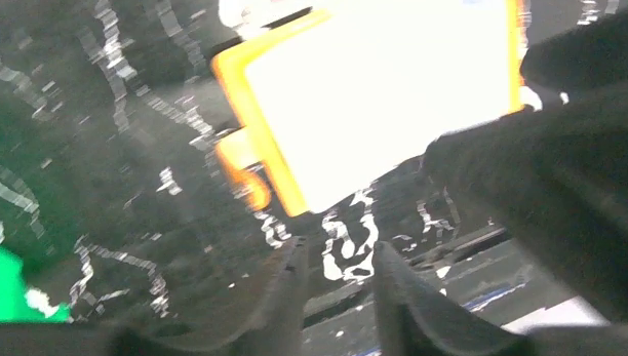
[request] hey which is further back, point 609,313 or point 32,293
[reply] Point 32,293 is further.
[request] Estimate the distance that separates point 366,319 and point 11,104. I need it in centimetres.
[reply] approx 28 cm
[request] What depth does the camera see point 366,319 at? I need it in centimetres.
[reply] Close to 36 cm.
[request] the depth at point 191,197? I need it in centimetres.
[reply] Point 191,197 sits about 24 cm away.
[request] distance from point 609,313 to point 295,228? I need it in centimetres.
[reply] It's about 20 cm.
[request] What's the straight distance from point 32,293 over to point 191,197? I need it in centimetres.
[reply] Around 10 cm, point to point.
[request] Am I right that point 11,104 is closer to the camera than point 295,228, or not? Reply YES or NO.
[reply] YES
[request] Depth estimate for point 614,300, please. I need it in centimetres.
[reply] 10 cm.
